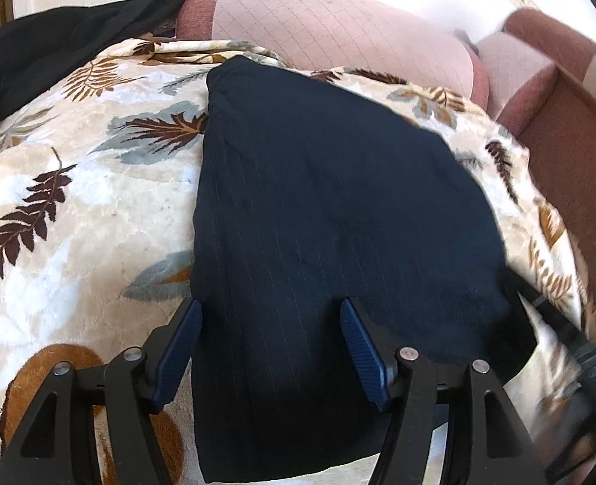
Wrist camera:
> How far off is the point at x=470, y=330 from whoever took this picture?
Roughly 11.6 cm
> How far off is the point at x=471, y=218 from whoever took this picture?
Roughly 15.0 cm
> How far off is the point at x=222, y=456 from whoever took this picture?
Roughly 8.0 cm
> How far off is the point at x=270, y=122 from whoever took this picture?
Roughly 17.7 cm
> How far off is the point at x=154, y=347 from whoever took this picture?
Roughly 7.3 cm
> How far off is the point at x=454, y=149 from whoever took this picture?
Roughly 36.5 cm
